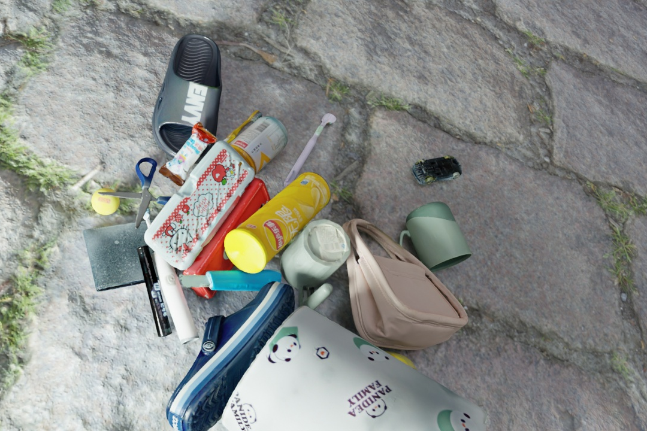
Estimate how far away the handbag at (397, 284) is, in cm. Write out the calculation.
Edge pixels: (343, 225), (449, 339)
Real size across the line of sight ~ 24.7 cm
Size in the image = sqrt((449 - 343)**2 + (339 - 225)**2) = 156 px
Focal length ~ 550 px
Depth = focal length * real size / size in the image = 550 * 24.7 / 156 = 87.1 cm
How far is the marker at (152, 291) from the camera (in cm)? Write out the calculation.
Edge pixels: (143, 245), (165, 336)
Real size across the line of sight ~ 13.3 cm
Size in the image = sqrt((165 - 143)**2 + (336 - 245)**2) = 94 px
Depth = focal length * real size / size in the image = 550 * 13.3 / 94 = 77.8 cm
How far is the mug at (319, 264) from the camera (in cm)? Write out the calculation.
Edge pixels: (336, 223), (297, 305)
Real size across the line of sight ~ 14.1 cm
Size in the image = sqrt((336 - 297)**2 + (305 - 223)**2) = 91 px
Depth = focal length * real size / size in the image = 550 * 14.1 / 91 = 85.2 cm
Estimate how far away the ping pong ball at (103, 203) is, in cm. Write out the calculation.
Edge pixels: (90, 202), (119, 202)
Real size across the line of sight ~ 4.4 cm
Size in the image = 119 - 90 = 29 px
Depth = focal length * real size / size in the image = 550 * 4.4 / 29 = 83.4 cm
